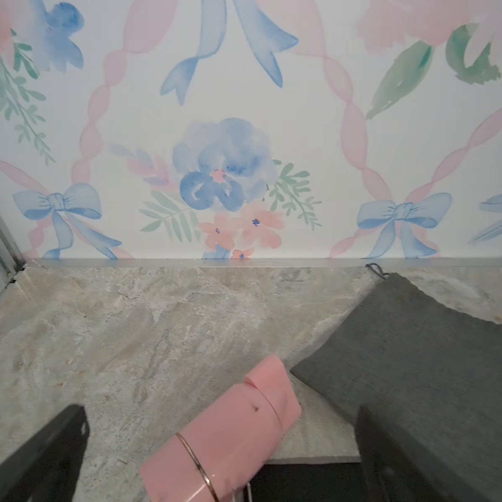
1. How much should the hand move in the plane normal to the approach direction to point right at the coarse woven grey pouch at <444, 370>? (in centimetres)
26.0 right, 17.2 down
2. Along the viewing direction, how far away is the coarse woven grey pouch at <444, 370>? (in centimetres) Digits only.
32.8
